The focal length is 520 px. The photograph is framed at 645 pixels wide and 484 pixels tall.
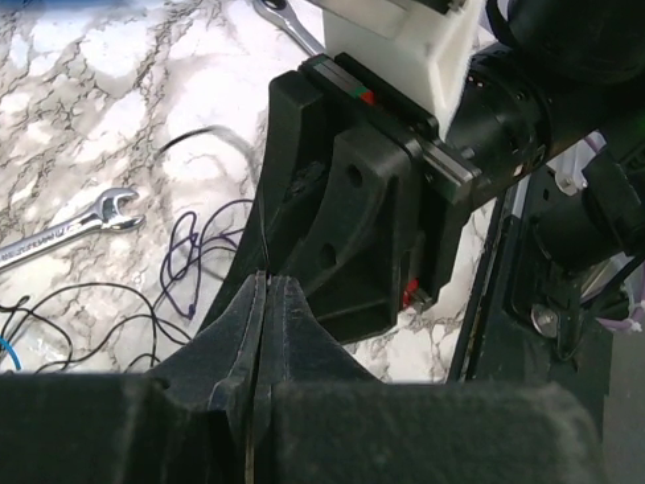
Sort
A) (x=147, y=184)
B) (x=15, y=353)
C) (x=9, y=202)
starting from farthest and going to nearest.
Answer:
1. (x=147, y=184)
2. (x=9, y=202)
3. (x=15, y=353)

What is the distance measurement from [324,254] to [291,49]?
0.332m

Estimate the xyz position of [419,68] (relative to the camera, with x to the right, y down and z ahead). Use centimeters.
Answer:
(2.8, -5.1, 15.0)

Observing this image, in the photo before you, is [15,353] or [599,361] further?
[599,361]

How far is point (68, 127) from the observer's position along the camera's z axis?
0.324m

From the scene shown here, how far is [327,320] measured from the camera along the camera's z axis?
21.3cm

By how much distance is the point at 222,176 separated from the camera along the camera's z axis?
1.191ft

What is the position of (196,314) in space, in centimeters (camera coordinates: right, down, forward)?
(-7.6, 4.3, 31.0)

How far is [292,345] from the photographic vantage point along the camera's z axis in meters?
0.093

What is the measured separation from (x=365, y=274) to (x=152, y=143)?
0.699 feet

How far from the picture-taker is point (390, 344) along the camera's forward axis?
1.202 feet

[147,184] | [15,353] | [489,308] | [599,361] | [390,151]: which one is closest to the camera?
[390,151]

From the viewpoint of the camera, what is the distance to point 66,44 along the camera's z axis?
13.82 inches

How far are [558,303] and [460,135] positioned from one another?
0.319 meters

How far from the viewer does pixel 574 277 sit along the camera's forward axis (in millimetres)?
475

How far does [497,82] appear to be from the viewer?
0.197m

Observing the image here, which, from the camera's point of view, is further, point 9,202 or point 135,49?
point 135,49

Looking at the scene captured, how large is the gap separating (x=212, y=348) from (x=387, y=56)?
4.24 inches

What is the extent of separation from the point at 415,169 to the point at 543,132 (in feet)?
0.262

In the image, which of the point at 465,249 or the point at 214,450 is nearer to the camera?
the point at 214,450

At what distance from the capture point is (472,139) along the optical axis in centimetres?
18.9

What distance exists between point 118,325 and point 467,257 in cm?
28.6

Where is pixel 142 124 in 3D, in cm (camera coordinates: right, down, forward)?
(-12.6, -8.1, 35.1)
